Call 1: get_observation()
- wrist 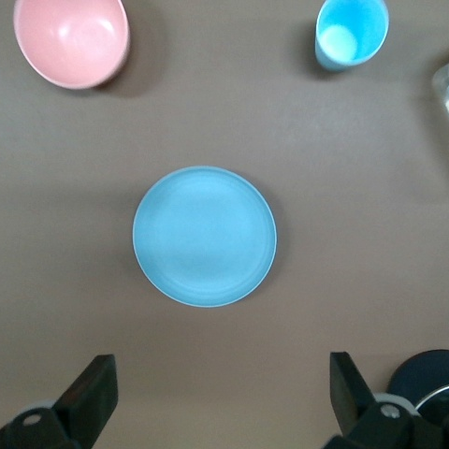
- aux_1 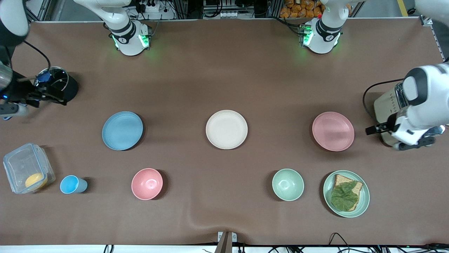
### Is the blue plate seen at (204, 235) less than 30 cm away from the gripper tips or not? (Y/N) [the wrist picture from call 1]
N

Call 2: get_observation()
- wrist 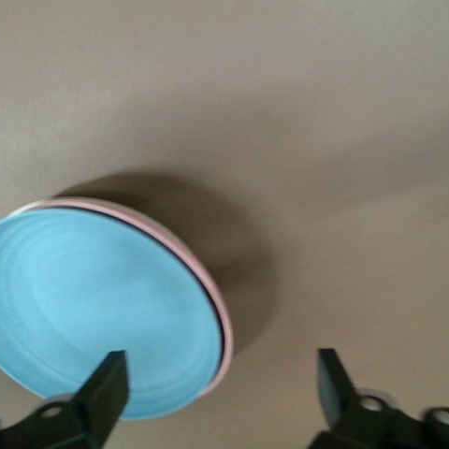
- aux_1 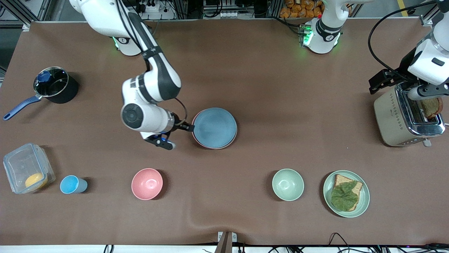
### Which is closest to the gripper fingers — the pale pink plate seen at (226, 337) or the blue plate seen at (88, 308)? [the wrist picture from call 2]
the pale pink plate

